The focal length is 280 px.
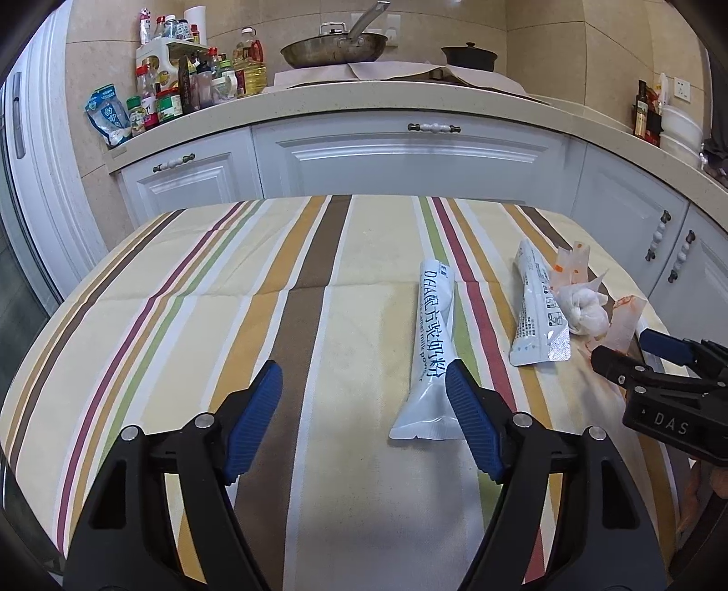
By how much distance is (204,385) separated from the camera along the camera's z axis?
0.526 feet

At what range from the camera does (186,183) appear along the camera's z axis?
0.524 metres

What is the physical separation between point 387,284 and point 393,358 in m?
0.075

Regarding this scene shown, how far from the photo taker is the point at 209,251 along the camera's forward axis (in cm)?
29.6

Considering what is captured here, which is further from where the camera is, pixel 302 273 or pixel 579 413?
pixel 302 273

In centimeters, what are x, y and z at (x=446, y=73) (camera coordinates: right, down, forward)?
(18.5, -50.3, 47.4)

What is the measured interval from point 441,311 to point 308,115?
1.702 ft

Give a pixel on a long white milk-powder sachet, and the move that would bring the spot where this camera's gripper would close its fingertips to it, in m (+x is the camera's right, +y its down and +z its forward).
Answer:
(432, 337), offset (0.037, -0.011, 0.019)

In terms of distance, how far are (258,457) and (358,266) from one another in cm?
17.9

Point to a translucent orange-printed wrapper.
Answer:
(623,323)

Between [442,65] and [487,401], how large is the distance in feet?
3.476

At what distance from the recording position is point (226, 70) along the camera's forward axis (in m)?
0.532

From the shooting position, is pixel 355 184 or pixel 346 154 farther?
pixel 355 184

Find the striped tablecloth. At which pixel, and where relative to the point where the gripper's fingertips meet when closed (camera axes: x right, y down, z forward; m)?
[182, 282], offset (-0.194, -0.047, 0.122)

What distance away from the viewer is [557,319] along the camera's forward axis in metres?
0.158

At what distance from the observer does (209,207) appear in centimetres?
41.3

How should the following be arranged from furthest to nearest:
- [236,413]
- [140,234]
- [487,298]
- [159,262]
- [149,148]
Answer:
[149,148] → [140,234] → [159,262] → [487,298] → [236,413]

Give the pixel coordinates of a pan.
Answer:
(336, 46)

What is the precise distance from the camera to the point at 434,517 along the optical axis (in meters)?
0.100

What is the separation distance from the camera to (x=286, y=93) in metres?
0.433

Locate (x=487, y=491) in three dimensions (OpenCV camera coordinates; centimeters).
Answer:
(6.2, 10.0, 10.6)
